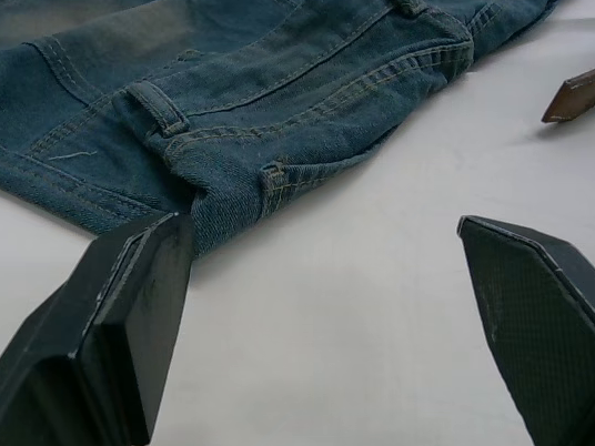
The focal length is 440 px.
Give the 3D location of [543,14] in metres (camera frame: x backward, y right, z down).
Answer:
(-0.320, 0.178, -0.151)

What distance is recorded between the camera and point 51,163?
21.4cm

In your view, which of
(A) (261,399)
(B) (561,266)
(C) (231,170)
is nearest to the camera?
(B) (561,266)

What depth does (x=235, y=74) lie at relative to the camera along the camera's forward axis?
0.249m

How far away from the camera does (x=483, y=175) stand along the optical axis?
0.666 ft

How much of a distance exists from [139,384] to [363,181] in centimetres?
15.4

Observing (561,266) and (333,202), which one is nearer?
(561,266)

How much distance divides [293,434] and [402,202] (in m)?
0.107

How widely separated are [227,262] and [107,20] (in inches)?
9.12

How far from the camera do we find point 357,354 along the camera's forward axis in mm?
143

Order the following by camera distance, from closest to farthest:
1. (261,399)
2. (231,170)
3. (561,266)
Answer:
1. (561,266)
2. (261,399)
3. (231,170)

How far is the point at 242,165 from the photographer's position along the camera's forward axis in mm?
191

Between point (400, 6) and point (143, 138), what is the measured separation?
188 mm

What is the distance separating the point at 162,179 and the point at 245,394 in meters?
0.113

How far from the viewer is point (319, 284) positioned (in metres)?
0.163

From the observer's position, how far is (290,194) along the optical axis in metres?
0.193

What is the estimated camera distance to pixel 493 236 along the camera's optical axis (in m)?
0.086

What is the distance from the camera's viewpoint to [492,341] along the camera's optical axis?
0.283 feet

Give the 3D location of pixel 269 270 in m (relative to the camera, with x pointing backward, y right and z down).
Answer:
(-0.167, -0.011, 0.018)

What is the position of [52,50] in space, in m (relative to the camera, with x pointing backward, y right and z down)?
(-0.272, -0.154, -0.109)

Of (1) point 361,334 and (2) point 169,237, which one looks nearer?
(2) point 169,237

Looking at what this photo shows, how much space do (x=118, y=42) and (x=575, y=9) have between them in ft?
1.073

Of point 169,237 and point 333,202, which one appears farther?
point 333,202
